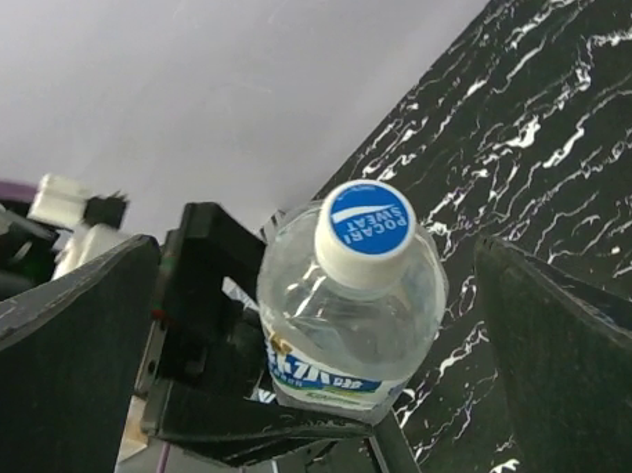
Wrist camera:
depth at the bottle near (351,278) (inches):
6.4
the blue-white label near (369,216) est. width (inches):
0.9
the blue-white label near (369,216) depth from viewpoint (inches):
6.4
